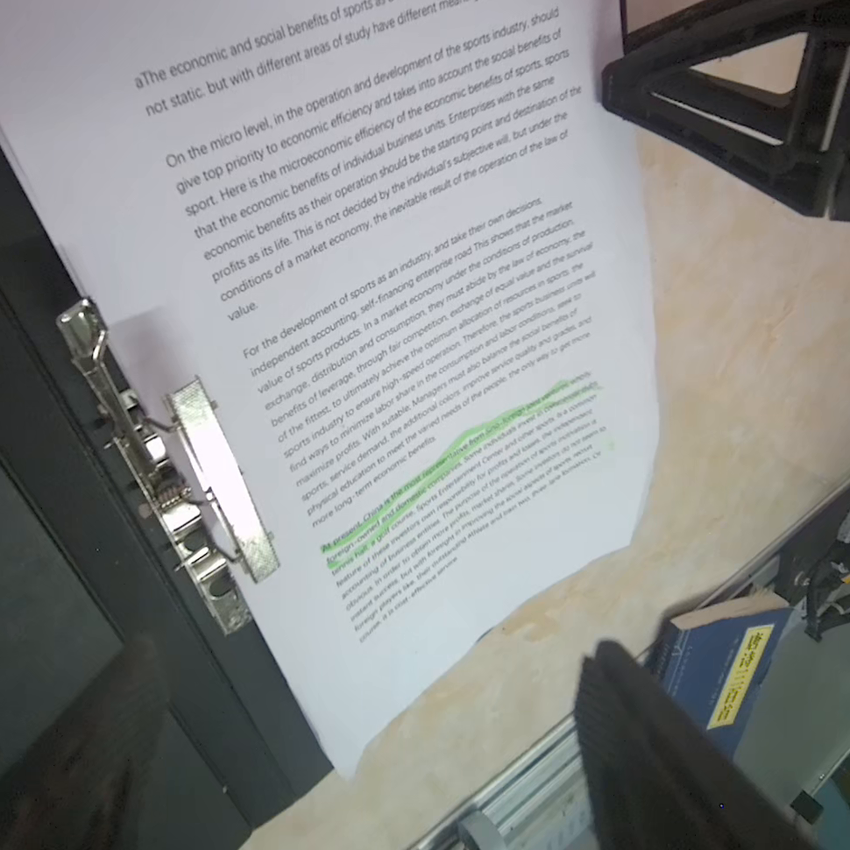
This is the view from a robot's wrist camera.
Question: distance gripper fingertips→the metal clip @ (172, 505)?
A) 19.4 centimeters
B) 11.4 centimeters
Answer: B) 11.4 centimeters

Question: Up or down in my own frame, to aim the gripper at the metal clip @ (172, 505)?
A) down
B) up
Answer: A) down

